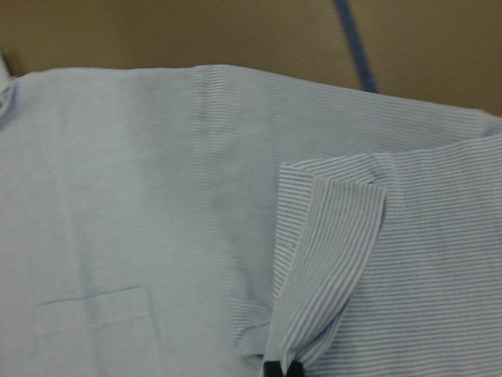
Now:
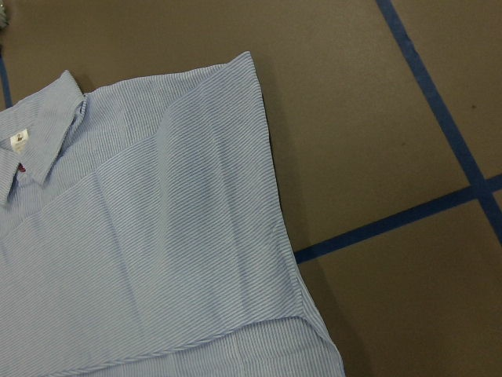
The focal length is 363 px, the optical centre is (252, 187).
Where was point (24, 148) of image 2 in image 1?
out of view
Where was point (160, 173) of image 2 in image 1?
[93, 179]
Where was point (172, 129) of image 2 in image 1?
[109, 132]
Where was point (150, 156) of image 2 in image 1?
[83, 158]
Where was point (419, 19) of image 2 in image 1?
[388, 52]
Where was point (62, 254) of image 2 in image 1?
out of view
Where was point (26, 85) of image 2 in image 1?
out of view
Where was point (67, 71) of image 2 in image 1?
out of view
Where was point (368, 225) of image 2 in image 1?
hidden
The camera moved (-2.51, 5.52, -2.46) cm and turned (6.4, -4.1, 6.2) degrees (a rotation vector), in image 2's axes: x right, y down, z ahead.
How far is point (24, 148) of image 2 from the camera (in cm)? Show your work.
Match in image 1: out of view, so can't triangulate
Depth: about 39.7 cm
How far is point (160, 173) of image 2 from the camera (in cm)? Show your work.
Match in image 1: (93, 179)
Lens distortion: small
Corrected for the turn = (93, 179) rotated by (-6.4, 4.1, -6.2) degrees = (124, 235)
Shift in y = 235 - 173 = 62 px
Pixels from centre = 235 - 187 = 48 px
Depth = (focal length * move down - pixels from centre * move ahead) / shift = (363 * 5.52 - 48 * (-2.46)) / 62 = (2003.76 - (-118.08)) / 62 = 2121.84 / 62 = 34.2 cm
